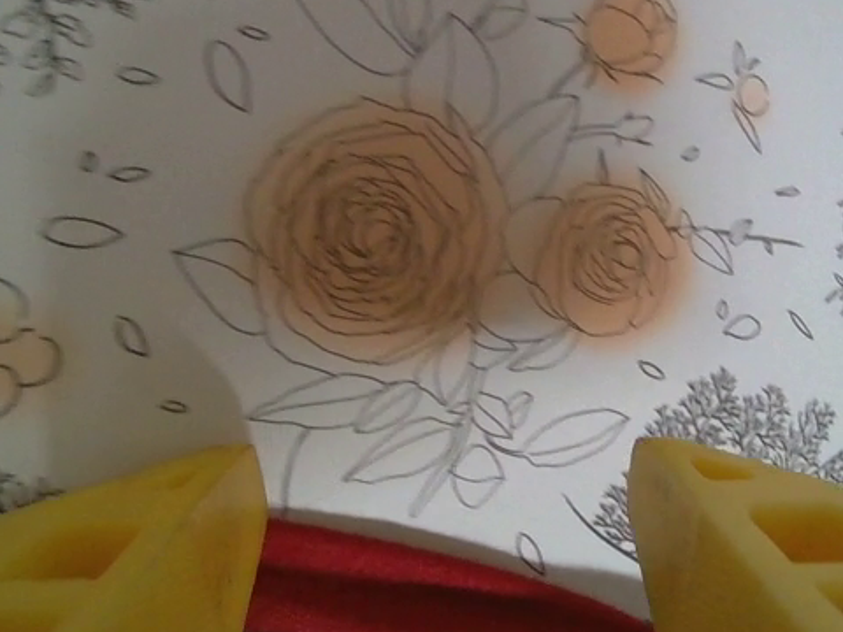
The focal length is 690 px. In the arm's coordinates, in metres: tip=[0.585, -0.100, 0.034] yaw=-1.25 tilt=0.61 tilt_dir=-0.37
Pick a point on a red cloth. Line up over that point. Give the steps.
Red cloth: at (329, 587)
Where the gripper would land: (412, 446)
Error right in the picture ≈ -0.014 m
Error up in the picture ≈ -0.020 m
Picture right, in the arm's axes = (cos(yaw), sin(yaw)) = (cos(-1.25), sin(-1.25)) = (0.315, -0.949)
Picture up, in the arm's axes = (-sin(yaw), cos(yaw)) = (0.949, 0.315)
Move = error right * picture right + error up * picture up = -0.014 * (0.315, -0.949) + (-0.020) * (0.949, 0.315) = (-0.023, 0.007) m
New position = tip + move = (0.585, -0.100) + (-0.023, 0.007) = (0.562, -0.093) m
Length of the move = sqrt((-0.023)^2 + 0.007^2) = 0.024 m
Lined up before moving (within 0.02 m)? 0.024 >= 0.02, so no
